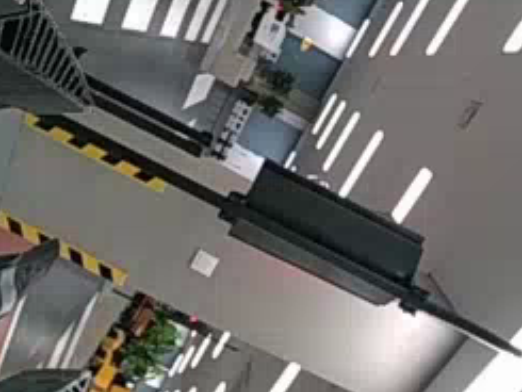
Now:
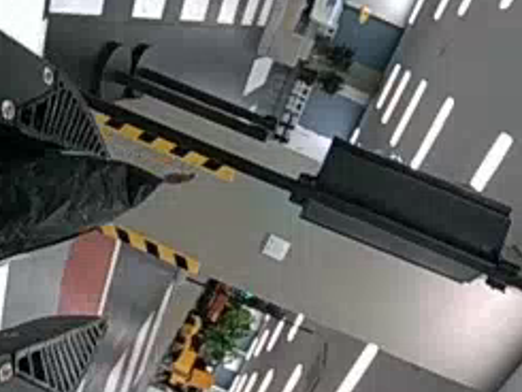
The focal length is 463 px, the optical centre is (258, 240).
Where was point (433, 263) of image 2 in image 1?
[352, 285]
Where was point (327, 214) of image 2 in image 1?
[255, 232]
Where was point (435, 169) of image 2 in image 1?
[363, 196]
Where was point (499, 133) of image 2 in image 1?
[421, 168]
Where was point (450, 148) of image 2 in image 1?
[377, 178]
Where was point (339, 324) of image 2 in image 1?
[263, 344]
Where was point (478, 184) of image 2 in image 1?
[399, 213]
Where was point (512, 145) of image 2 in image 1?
[431, 180]
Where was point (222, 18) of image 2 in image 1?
[165, 31]
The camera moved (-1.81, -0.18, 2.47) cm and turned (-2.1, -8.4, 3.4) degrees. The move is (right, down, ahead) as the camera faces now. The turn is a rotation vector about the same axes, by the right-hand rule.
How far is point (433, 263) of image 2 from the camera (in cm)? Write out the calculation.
Match in image 1: (352, 285)
Lens distortion: small
With the camera's turn undone = (352, 285) rotated by (2.1, 8.4, -3.4) degrees = (427, 262)
Shift in x = 427 − 433 = -6 px, too small to triangulate
Estimated depth ≈ 170.6 cm
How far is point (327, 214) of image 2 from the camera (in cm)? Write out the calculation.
Match in image 1: (255, 232)
Lens distortion: small
With the camera's turn undone = (255, 232) rotated by (2.1, 8.4, -3.4) degrees = (322, 213)
Shift in x = 322 − 327 = -5 px, too small to triangulate
Estimated depth ≈ 167.2 cm
